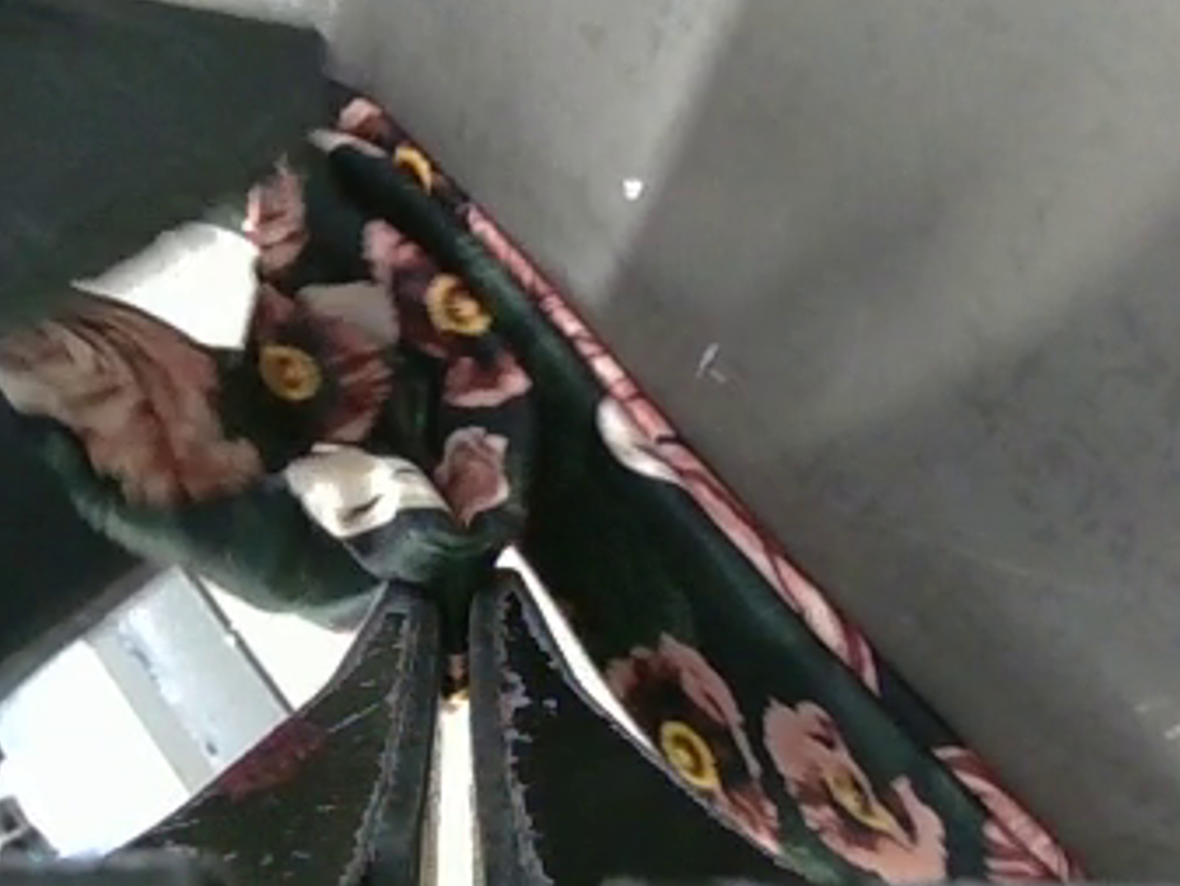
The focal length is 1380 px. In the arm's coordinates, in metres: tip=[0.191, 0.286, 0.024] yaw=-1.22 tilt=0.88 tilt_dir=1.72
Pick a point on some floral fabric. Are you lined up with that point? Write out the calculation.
Floral fabric: at (271, 418)
Where the gripper would land if lowered straight down: (555, 538)
Gap right in the picture ≈ -0.017 m
Gap up in the picture ≈ 0.021 m
Picture right, in the arm's axes = (cos(yaw), sin(yaw)) = (cos(-1.22), sin(-1.22)) = (0.344, -0.939)
Picture up, in the arm's axes = (-sin(yaw), cos(yaw)) = (0.939, 0.344)
Move = gap right × picture right + gap up × picture up = -0.017 × (0.344, -0.939) + 0.021 × (0.939, 0.344) = (0.014, 0.023) m
Target = tip + move = (0.191, 0.286) + (0.014, 0.023) = (0.205, 0.309) m
Length of the move = √(0.014² + 0.023²) = 0.027 m
Lined up (within 0.02 m)? 0.027 ≥ 0.02, so no
